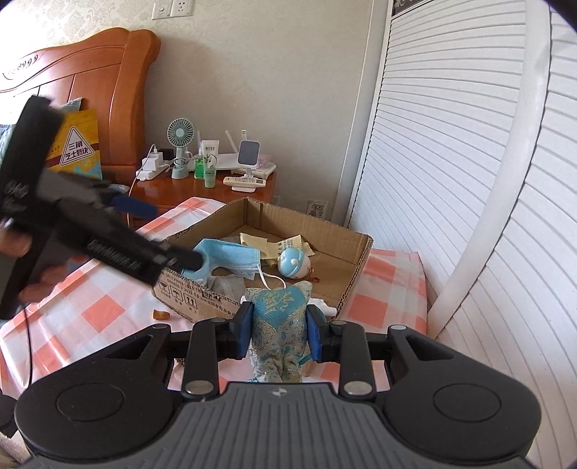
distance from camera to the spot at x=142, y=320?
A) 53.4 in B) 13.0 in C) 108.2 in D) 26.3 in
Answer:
B) 13.0 in
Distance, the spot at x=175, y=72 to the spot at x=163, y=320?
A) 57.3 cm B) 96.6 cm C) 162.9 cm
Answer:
B) 96.6 cm
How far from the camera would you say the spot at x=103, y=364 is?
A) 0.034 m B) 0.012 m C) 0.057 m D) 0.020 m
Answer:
C) 0.057 m
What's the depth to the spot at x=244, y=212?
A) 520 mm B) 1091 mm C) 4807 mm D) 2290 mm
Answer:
A) 520 mm
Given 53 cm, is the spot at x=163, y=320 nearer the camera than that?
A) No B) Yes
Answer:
B) Yes
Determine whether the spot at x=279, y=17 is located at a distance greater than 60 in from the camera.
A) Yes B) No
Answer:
B) No
